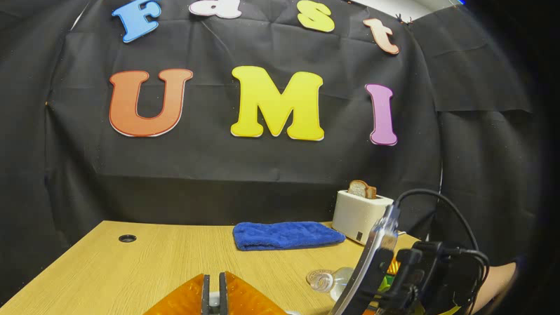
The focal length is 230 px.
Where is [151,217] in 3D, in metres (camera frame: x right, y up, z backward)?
(-0.404, -0.216, -0.608)

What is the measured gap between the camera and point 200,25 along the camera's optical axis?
27.93 inches

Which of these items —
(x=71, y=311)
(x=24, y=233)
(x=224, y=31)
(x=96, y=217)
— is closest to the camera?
(x=71, y=311)

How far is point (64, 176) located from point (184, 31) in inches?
29.96

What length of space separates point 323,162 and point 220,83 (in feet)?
1.515

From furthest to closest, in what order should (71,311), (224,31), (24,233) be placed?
(224,31), (24,233), (71,311)

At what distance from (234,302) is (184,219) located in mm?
630

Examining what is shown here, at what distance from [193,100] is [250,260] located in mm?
574

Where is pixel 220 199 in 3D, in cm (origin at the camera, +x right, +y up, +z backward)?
(-18.4, -15.0, -67.4)

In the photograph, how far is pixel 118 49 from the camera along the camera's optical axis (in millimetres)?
596

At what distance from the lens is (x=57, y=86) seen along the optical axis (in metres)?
0.463

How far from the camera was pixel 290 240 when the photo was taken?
57.4cm

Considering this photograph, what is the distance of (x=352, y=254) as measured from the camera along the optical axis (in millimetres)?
555

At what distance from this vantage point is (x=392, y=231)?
0.212 m

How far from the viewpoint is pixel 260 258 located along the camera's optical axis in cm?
49.3

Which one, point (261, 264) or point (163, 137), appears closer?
point (261, 264)

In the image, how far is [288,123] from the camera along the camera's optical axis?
763 mm

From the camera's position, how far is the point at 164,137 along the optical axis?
63.4 centimetres

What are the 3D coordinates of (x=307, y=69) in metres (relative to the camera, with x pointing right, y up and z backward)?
(0.128, 0.380, -0.808)

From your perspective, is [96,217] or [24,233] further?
[96,217]

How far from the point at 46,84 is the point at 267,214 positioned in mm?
963

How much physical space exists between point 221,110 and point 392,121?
700 millimetres

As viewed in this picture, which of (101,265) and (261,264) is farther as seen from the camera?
(261,264)
